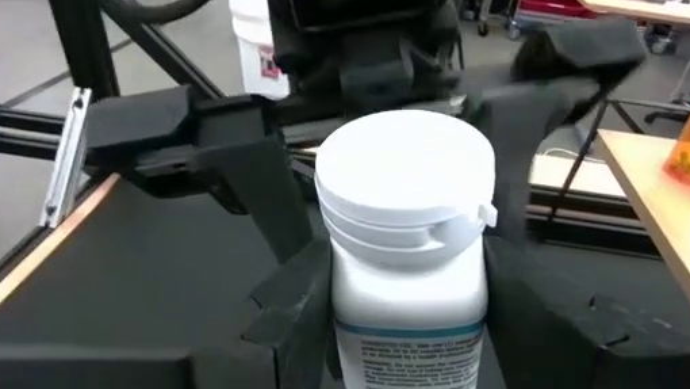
ok so the small white plastic bottle at (406, 239) and the spot at pixel (172, 339), which one is further away from the camera in this shot
the spot at pixel (172, 339)

What's the camera's distance to the spot at pixel (532, 308)?
7.5 cm

what depth is the spot at pixel (618, 218) at
50.5 cm

Which of these is closer to the viewer: the spot at pixel (460, 355) or the spot at pixel (198, 247)?
the spot at pixel (460, 355)

Find the distance between the small white plastic bottle at (406, 239) and the spot at pixel (172, 339).
33.9 cm

distance the spot at pixel (26, 18) and the spot at pixel (460, 355)
417.0 cm

Could you tell me how far apart the spot at pixel (483, 57) and the spot at pixel (198, 247) really are?
334.7 cm

